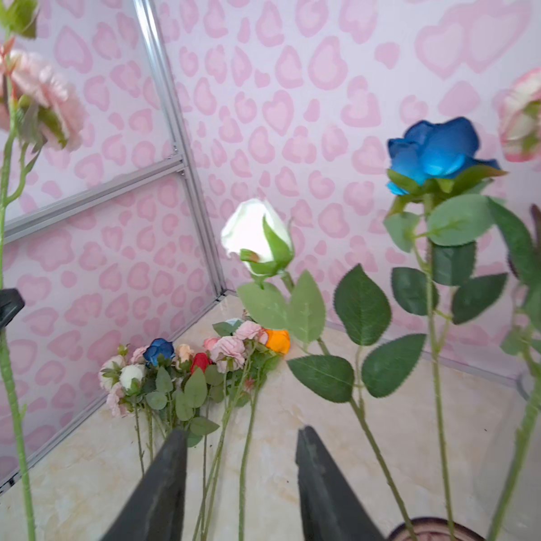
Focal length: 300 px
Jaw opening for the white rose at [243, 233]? 5.4 centimeters
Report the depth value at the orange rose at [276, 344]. 67.3 centimeters
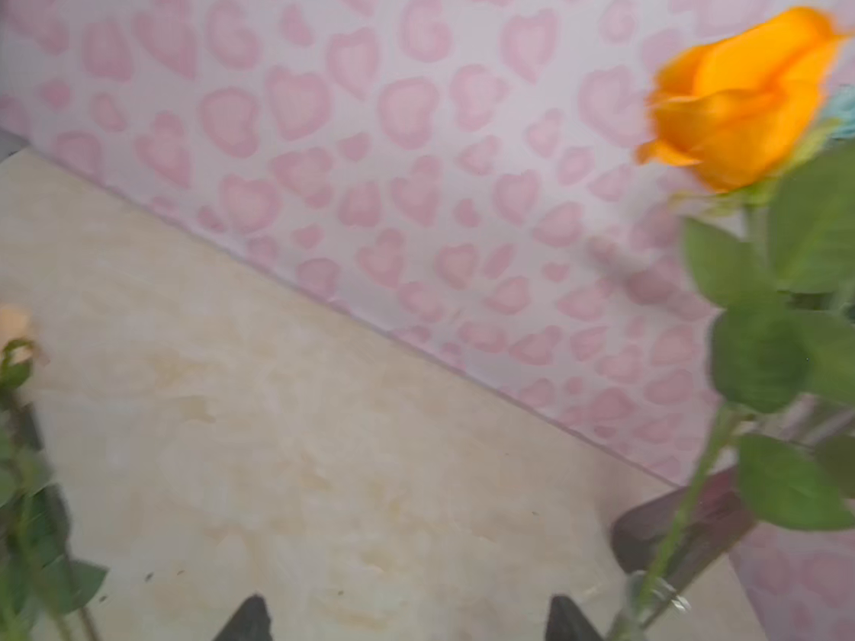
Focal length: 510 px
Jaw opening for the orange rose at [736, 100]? 5.3 centimeters
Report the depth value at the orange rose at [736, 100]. 18.1 centimeters
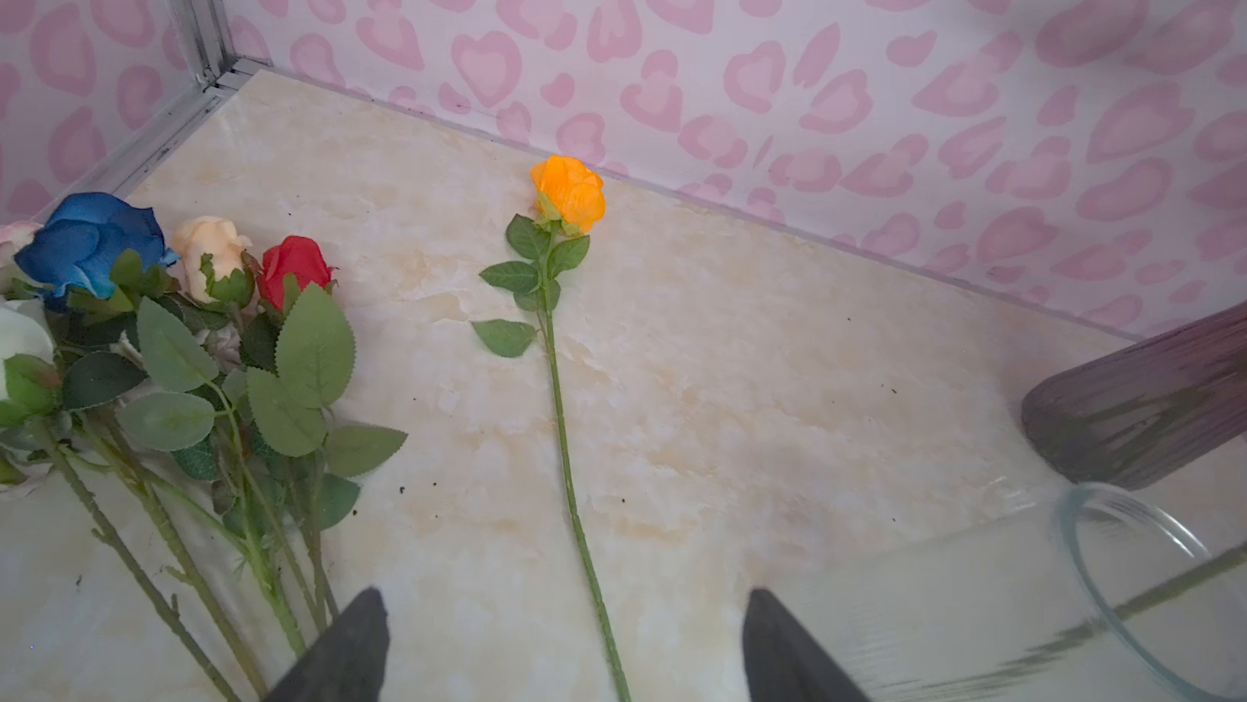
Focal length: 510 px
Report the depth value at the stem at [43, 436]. 25.5 centimeters
